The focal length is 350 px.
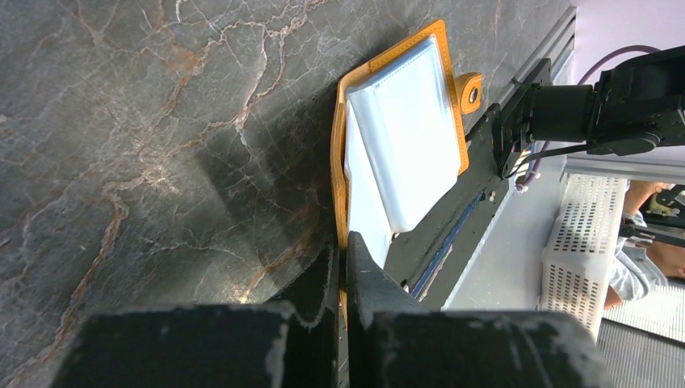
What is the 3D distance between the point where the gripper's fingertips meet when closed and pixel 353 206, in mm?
29

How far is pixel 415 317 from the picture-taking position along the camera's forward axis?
3.3cm

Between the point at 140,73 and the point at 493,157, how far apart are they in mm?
330

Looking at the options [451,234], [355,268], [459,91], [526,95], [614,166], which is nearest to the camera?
[355,268]

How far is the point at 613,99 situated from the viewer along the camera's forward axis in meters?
0.328

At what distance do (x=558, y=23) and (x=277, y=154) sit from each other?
53.8cm

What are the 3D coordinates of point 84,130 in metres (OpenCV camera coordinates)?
(-0.072, -0.018, 0.095)

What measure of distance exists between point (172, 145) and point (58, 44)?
38 millimetres

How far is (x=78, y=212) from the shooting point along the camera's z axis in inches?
3.82

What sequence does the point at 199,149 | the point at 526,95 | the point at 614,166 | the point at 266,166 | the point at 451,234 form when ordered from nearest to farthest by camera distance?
the point at 199,149 < the point at 266,166 < the point at 451,234 < the point at 526,95 < the point at 614,166

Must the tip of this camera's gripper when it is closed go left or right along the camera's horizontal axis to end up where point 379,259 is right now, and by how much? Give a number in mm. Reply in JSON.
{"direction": "right", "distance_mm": 20}

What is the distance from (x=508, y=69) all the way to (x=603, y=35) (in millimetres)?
365

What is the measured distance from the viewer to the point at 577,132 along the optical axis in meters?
0.366

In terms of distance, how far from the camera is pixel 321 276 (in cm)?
9.5

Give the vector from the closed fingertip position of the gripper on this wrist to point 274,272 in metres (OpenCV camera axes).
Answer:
(-0.031, 0.016, 0.007)

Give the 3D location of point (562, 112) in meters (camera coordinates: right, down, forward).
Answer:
(0.227, -0.087, 0.367)

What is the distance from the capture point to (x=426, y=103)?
0.634 ft

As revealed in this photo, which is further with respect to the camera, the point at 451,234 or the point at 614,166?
the point at 614,166

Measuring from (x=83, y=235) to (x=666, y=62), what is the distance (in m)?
0.434

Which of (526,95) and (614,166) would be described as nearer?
(526,95)

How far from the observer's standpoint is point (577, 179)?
0.802 metres

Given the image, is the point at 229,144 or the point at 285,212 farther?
the point at 285,212

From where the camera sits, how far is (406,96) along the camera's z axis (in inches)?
7.08

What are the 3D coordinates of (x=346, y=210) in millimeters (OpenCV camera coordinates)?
(-1, 7, 158)

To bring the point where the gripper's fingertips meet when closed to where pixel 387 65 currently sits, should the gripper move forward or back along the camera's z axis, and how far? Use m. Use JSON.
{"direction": "forward", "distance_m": 0.027}

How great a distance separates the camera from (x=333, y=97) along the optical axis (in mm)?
168

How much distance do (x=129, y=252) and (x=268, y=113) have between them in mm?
70
